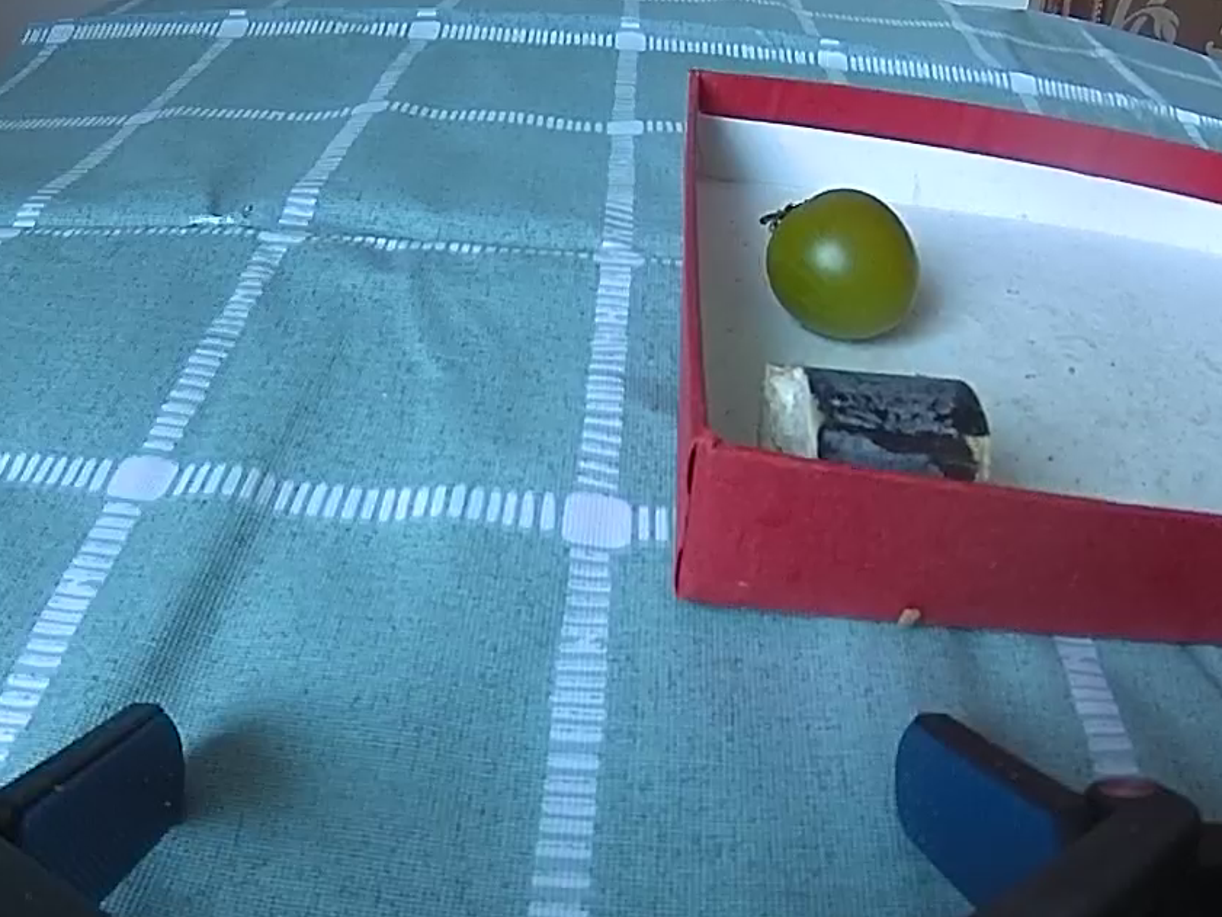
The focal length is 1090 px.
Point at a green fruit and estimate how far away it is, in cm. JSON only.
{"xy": [843, 263], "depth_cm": 23.4}
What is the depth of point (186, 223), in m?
0.302
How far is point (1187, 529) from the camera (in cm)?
15.5
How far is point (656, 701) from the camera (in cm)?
17.0
